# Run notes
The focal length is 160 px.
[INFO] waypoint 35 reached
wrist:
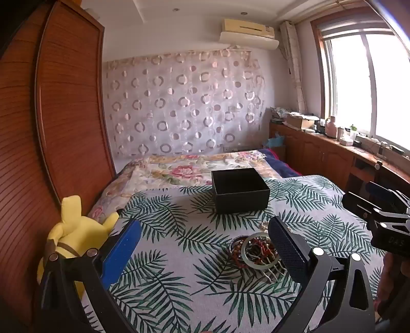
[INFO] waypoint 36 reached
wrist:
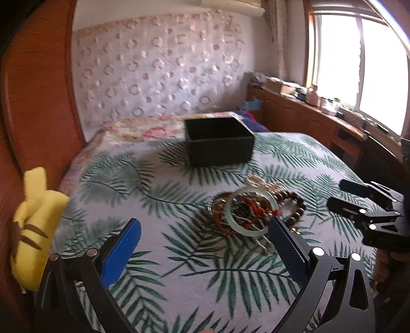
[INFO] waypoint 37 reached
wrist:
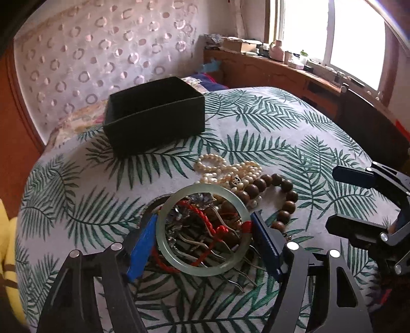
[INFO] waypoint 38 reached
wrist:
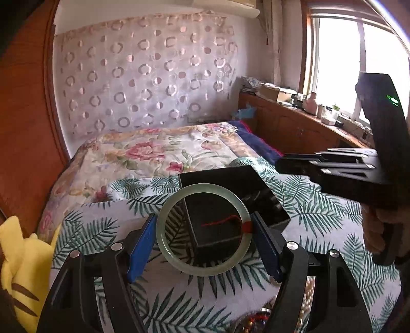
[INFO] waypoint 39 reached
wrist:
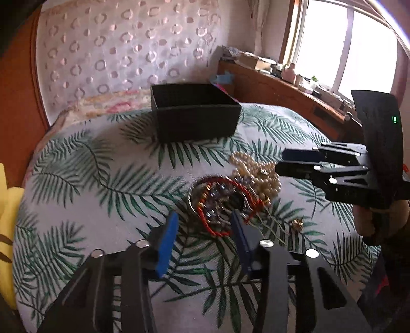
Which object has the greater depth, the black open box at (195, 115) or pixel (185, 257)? the black open box at (195, 115)
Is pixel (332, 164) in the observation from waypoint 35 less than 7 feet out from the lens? yes
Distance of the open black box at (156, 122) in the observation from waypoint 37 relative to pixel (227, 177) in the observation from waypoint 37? about 0.3 feet
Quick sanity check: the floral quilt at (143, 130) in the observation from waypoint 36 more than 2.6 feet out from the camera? yes
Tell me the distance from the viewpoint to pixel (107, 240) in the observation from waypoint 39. about 0.4 feet
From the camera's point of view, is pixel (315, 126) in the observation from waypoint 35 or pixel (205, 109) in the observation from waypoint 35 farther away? pixel (205, 109) in the observation from waypoint 35
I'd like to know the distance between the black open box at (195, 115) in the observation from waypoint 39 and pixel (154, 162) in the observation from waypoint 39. about 0.3 feet
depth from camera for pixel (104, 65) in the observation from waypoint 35 about 5.0 feet
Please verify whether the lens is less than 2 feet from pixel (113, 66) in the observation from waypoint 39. no
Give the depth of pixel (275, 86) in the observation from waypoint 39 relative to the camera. about 4.2 feet
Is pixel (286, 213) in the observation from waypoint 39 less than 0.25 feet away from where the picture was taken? no
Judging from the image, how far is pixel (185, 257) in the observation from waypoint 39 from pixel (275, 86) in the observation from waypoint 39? about 5.4 feet
